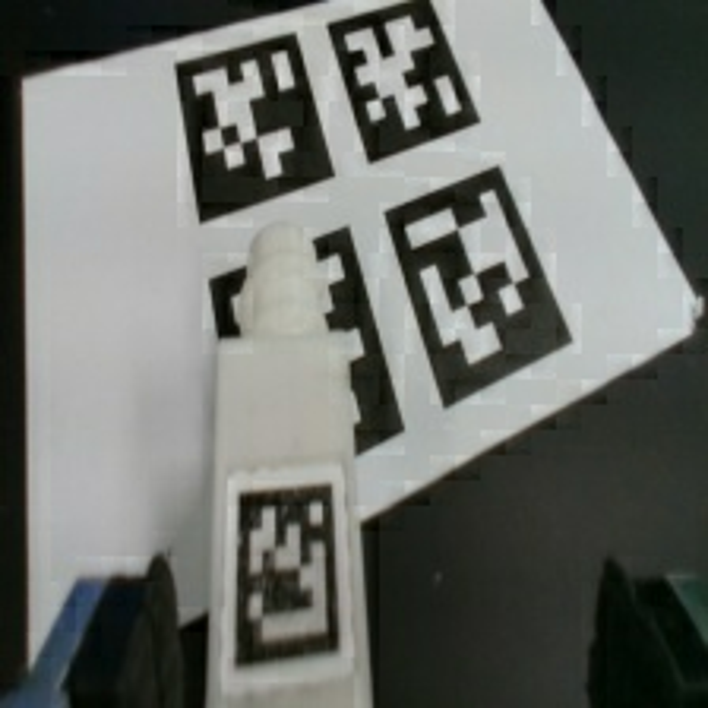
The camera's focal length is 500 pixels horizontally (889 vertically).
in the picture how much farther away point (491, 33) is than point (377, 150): That's about 1.2 in.
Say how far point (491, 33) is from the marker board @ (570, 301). About 3.3 in, straight-line.
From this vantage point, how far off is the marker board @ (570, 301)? Estimated at 6.6 in.
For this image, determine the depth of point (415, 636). I'd say 5.0 in.
